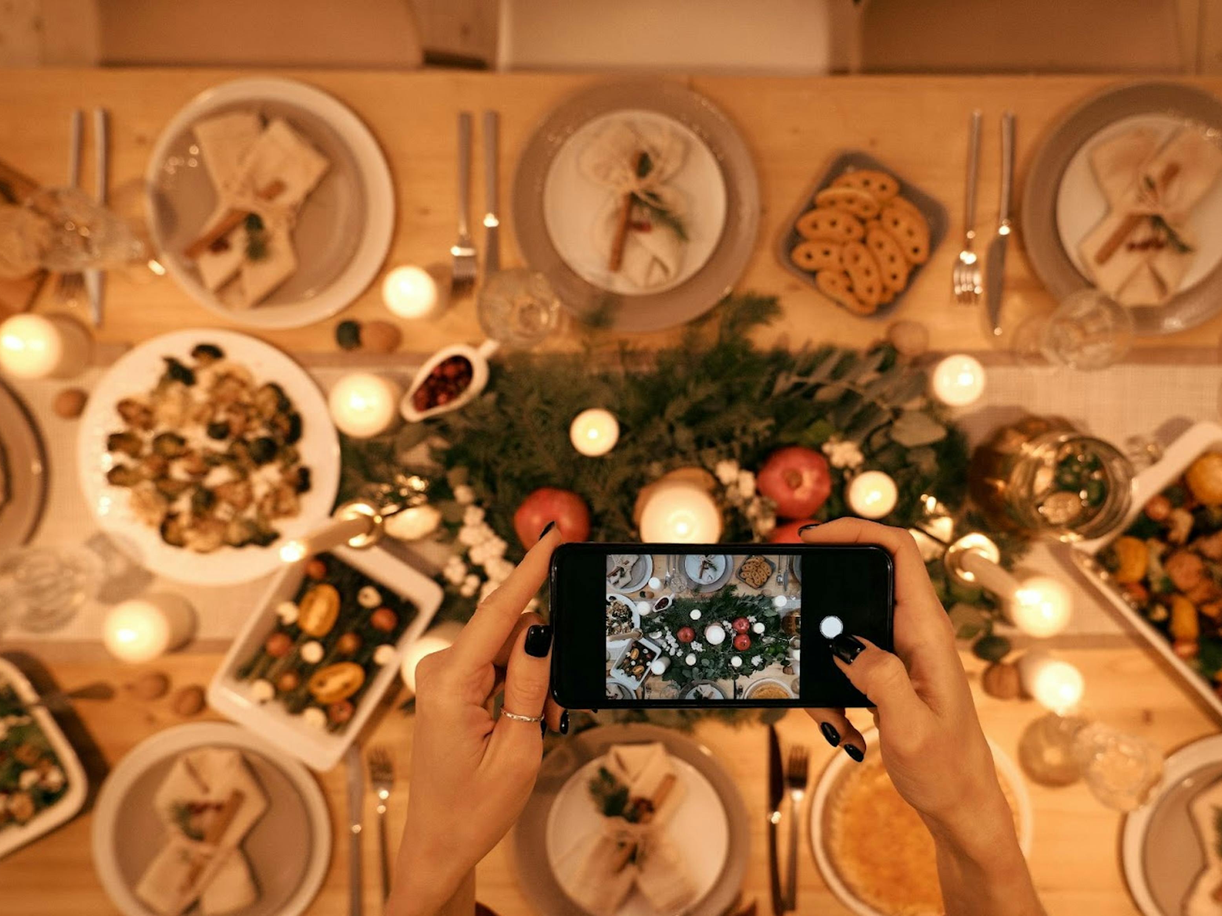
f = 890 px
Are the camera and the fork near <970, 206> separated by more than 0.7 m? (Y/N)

Y

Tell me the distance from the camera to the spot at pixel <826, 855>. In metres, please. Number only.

0.95

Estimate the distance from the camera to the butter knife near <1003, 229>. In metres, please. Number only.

0.96

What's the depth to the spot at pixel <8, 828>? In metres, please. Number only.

0.94

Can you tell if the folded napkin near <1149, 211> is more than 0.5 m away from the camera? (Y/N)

Y

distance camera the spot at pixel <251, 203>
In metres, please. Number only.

0.95

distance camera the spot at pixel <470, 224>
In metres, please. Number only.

0.96

